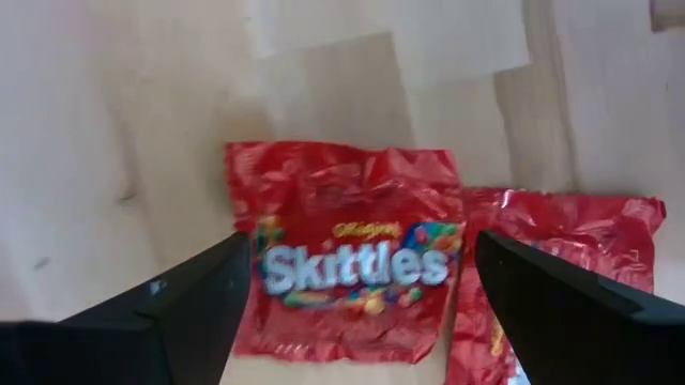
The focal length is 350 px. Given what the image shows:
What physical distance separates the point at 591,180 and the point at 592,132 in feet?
0.055

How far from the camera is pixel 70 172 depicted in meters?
0.106

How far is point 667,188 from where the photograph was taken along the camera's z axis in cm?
12.4

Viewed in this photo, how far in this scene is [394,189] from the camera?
0.105 m

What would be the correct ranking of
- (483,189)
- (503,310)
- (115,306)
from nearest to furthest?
(115,306), (503,310), (483,189)

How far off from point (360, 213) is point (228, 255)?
1.56 inches

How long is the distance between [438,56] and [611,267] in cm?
9.3

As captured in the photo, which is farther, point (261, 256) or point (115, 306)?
point (261, 256)

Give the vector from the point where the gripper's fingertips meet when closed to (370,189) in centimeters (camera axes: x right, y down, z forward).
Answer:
(-0.2, -1.9, -0.5)

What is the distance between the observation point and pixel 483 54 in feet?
0.366

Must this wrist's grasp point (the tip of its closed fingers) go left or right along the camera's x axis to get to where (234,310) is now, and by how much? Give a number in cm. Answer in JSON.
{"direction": "left", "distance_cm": 3.8}

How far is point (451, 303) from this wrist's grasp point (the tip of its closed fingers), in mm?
35

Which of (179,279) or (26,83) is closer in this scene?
(179,279)

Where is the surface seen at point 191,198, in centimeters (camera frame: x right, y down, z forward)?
(-4.8, 0.3, 11.1)

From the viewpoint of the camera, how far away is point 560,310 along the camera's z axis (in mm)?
74

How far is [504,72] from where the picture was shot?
0.371 feet

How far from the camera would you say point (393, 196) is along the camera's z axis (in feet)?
0.344

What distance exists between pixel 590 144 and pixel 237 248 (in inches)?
4.76

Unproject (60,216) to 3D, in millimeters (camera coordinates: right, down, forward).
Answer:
(-88, 8, 108)

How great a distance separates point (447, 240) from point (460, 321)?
31 mm

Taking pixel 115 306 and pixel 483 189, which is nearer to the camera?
pixel 115 306

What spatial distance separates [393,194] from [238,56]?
6.3 cm

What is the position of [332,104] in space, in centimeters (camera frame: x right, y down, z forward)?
(-0.3, -2.7, 11.0)

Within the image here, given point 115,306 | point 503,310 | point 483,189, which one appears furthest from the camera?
point 483,189

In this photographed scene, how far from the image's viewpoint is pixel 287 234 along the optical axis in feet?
0.350

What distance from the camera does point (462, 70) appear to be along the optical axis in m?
0.112

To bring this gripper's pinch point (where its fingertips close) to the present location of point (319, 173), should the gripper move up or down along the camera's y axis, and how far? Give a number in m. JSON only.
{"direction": "up", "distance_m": 0.023}
